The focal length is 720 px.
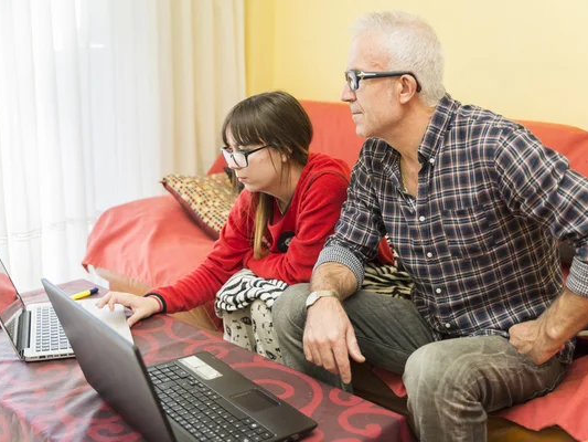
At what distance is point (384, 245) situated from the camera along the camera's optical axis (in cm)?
200

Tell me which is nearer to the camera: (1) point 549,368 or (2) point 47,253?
(1) point 549,368

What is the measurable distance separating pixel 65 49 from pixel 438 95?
170 cm

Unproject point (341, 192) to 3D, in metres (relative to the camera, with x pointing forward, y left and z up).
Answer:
(1.88, -0.12, 0.07)

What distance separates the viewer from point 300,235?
1.86 metres

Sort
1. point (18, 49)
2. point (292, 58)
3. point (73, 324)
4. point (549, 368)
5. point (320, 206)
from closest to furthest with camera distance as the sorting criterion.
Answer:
point (73, 324) < point (549, 368) < point (320, 206) < point (18, 49) < point (292, 58)

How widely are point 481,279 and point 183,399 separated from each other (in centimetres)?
68

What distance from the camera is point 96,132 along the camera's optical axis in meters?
2.92

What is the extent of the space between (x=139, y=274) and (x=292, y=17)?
1411 mm

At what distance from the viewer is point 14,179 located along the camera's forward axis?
2643 millimetres

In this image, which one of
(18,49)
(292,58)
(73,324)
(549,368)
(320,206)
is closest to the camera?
(73,324)

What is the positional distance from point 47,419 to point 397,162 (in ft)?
3.02

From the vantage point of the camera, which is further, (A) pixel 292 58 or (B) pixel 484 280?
(A) pixel 292 58

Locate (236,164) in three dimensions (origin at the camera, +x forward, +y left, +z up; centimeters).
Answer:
(187, 15, 15)

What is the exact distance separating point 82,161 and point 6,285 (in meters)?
1.25

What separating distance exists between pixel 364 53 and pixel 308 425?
0.81 m

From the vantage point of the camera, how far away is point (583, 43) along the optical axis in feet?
7.24

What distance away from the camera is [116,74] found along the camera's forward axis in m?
2.90

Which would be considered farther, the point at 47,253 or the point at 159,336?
the point at 47,253

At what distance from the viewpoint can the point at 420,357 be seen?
1.41 metres

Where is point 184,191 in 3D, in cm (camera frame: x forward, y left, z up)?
(265, 40, 11)

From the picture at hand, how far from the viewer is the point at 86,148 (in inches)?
113

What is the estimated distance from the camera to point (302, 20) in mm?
3088
